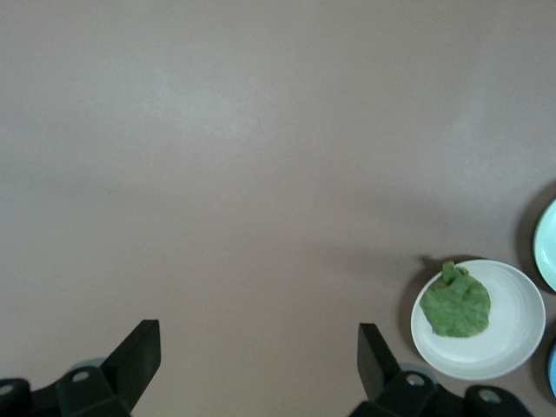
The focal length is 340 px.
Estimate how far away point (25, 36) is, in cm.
52.1
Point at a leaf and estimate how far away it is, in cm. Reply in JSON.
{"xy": [454, 304], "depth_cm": 51.5}
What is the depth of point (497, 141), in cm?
49.1
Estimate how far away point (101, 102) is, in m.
0.528
